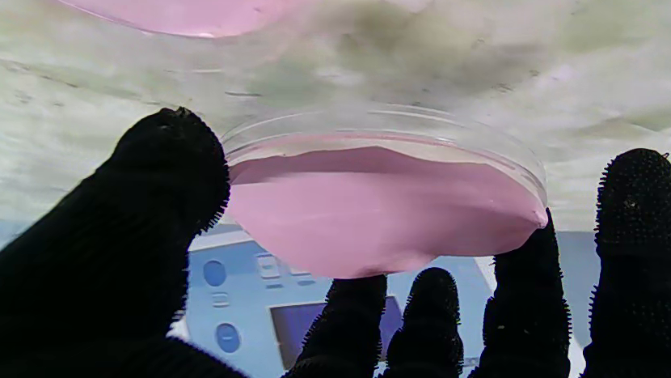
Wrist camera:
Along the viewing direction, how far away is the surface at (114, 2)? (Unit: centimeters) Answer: 13.7 centimeters
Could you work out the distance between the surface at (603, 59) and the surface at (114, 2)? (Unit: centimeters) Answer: 15.4 centimeters
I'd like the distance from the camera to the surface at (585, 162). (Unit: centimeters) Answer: 22.6 centimeters
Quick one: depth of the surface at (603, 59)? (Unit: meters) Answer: 0.139 meters
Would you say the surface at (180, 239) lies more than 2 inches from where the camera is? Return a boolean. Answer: true
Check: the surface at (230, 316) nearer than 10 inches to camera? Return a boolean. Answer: false
